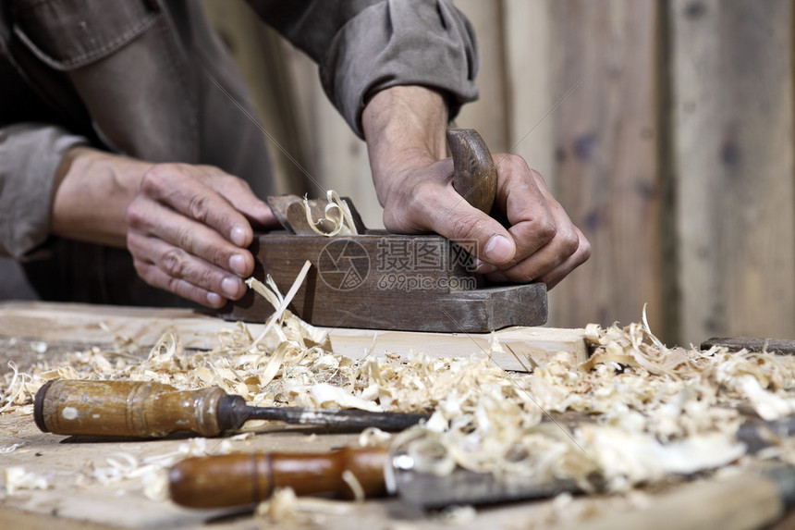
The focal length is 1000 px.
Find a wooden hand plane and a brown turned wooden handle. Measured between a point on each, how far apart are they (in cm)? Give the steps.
Wooden hand plane: at (392, 268), depth ≈ 78.9 cm
Brown turned wooden handle: at (272, 475), depth ≈ 54.1 cm
Gap in the image plane ≈ 12.8 cm
Depth gap = 78.9 - 54.1 = 24.8 cm
Total distance = √(gap in the image plane² + depth gap²) = √(12.8² + 24.8²) = 27.9 cm
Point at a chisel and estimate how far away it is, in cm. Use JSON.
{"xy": [180, 410], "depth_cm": 62.8}
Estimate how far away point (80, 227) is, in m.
1.009
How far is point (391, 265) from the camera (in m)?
0.789
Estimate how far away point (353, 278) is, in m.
0.819
